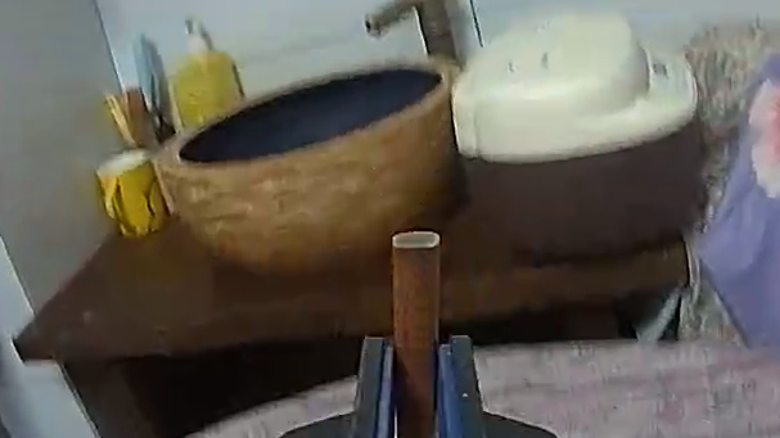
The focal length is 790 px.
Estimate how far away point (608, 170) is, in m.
0.68
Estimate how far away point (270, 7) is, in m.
1.17
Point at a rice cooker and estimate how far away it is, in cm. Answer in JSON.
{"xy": [578, 140], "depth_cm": 67.0}
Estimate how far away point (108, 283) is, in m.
0.98
